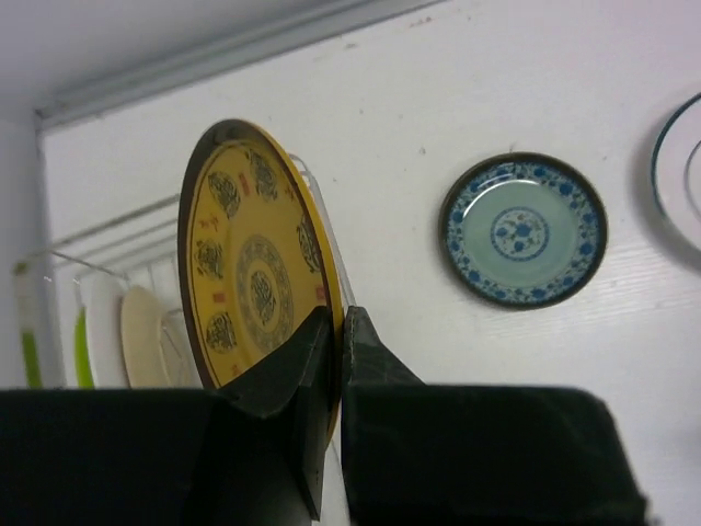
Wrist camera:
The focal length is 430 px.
(1) Which of the pale plate at pixel (136, 334) and the yellow-brown patterned plate at pixel (254, 263) is at the front, depth-wise? Format: JSON
Solution: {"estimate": "yellow-brown patterned plate"}
(2) What's the distance from my viewpoint to the surface at (670, 186) (cm)? Round it. Format: JSON
Solution: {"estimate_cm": 39}
(3) Need the camera-distance difference: the surface at (477, 240) minus the surface at (254, 238). Give it in cm. Round it. Format: JSON
Solution: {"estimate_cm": 22}
(4) Work out how far the surface at (353, 256) is from the camera's viewpoint. Give it in cm. Round it. Format: JSON
Solution: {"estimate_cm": 45}
